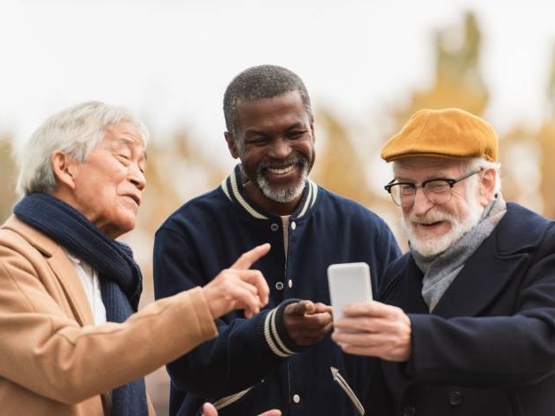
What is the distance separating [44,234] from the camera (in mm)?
3825

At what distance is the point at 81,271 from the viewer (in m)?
3.98

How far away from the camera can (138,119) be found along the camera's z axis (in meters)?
4.19

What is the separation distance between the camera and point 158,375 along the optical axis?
2473cm

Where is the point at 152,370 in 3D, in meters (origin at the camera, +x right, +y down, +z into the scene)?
(-0.41, 0.54, 3.37)

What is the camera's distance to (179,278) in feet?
13.8

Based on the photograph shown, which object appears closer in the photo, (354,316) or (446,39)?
(354,316)

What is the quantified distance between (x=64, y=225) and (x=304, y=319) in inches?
38.2

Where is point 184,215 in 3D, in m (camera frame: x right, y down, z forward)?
(-0.40, 0.03, 4.41)

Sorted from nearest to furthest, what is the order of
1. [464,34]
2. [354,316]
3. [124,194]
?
1. [354,316]
2. [124,194]
3. [464,34]

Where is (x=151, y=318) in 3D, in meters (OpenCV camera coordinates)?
(-0.42, 0.37, 3.38)

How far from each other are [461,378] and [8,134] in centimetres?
2761

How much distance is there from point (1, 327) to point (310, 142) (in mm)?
1566

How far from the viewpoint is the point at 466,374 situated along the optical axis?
3.28 meters

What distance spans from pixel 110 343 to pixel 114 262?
28.0 inches

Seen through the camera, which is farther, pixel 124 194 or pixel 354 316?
pixel 124 194

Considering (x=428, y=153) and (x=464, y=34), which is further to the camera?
(x=464, y=34)

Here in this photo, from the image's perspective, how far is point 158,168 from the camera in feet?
92.0

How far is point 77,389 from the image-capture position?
3337 millimetres

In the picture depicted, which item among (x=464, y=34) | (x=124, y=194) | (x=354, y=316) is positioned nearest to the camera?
(x=354, y=316)

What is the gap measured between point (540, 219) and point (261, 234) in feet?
4.23

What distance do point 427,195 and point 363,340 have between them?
76 cm

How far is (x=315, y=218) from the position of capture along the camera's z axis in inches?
179
